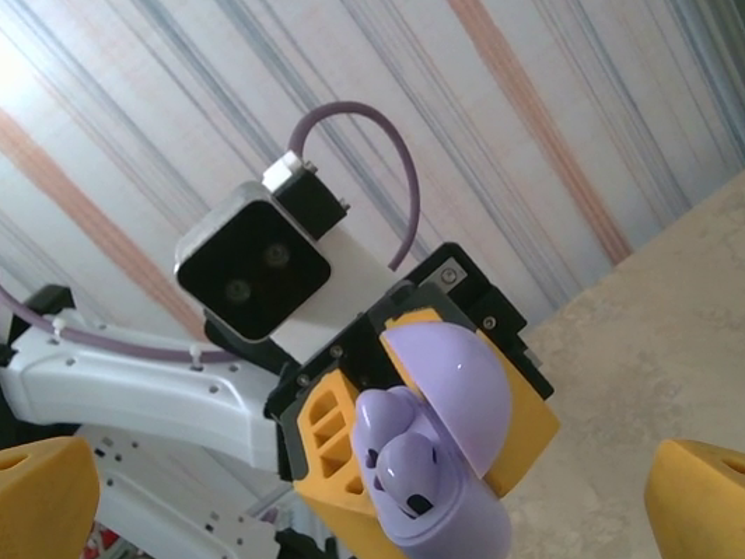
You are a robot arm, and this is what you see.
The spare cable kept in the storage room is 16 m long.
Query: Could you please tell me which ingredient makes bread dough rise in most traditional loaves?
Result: Yeast
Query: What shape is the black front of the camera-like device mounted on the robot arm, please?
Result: A square with rounded corners
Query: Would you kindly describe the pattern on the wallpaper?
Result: Stripes
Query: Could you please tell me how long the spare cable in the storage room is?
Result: 16 m
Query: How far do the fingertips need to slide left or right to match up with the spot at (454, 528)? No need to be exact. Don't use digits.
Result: Right by sixteen millimetres
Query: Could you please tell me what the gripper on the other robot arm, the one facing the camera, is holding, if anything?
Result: It is holding a shiny light purple toy-like object between its jaws.
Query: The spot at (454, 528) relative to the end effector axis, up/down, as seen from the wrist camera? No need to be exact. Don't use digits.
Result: Down by seventeen millimetres
